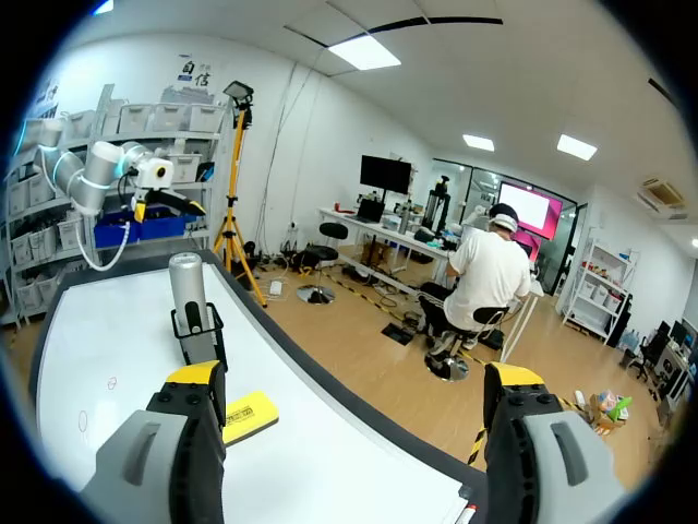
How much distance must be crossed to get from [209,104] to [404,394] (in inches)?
102.37

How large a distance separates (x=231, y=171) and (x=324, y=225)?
1.027 metres

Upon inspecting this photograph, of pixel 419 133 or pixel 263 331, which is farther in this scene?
pixel 419 133

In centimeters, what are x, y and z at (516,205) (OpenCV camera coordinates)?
(140.5, -53.1, 158.9)

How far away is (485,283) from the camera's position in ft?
3.804

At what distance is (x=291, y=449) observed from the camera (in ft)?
0.729

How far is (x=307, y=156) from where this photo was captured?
9.113 ft

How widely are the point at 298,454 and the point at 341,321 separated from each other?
5.636ft

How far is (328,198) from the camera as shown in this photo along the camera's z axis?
3.332 m

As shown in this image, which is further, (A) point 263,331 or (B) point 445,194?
(B) point 445,194

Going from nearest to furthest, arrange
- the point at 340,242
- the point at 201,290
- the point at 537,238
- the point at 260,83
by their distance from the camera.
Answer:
1. the point at 201,290
2. the point at 537,238
3. the point at 260,83
4. the point at 340,242

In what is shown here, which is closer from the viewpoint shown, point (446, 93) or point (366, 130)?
point (446, 93)

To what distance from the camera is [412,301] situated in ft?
8.243

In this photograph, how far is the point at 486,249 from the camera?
3.731 feet

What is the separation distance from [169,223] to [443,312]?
210.9 cm

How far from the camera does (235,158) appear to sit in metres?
1.541

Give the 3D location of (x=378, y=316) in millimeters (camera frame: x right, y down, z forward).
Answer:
(228, 459, 2115)

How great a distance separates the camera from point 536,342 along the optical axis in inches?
78.34

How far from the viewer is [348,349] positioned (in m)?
1.591

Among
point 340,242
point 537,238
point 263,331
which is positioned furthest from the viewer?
point 340,242

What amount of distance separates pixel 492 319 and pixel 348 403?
122.3 centimetres

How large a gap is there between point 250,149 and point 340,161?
4.772ft

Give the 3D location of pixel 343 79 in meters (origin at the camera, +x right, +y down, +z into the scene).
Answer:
(-0.165, -2.673, 2.473)
